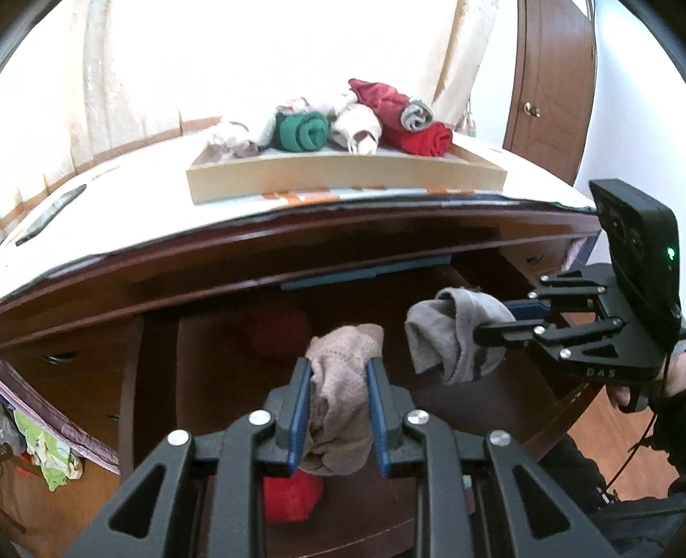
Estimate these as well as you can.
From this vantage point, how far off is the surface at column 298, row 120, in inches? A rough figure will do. ~11 inches
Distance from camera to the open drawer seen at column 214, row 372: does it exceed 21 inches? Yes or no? no
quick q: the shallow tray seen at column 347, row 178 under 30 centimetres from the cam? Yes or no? yes
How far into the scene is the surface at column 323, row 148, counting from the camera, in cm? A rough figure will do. ~32 centimetres
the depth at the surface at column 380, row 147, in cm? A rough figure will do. ~35 centimetres
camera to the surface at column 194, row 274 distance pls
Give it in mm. ~165 millimetres
